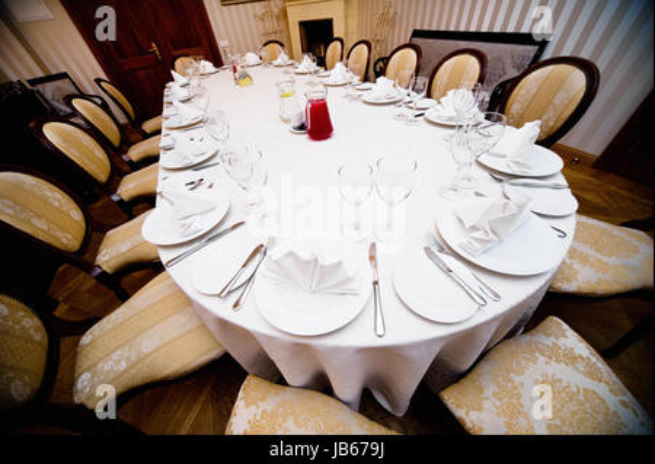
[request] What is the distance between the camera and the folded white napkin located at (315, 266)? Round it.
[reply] About 25 inches from the camera.
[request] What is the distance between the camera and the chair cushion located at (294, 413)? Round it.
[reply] About 29 inches from the camera.
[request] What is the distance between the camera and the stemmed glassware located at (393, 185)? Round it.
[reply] About 31 inches from the camera.
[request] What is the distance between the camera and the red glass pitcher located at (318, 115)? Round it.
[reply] About 49 inches from the camera.
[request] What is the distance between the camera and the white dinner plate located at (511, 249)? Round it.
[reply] About 27 inches from the camera.
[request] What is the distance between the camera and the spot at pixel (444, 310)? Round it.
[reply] About 24 inches from the camera.
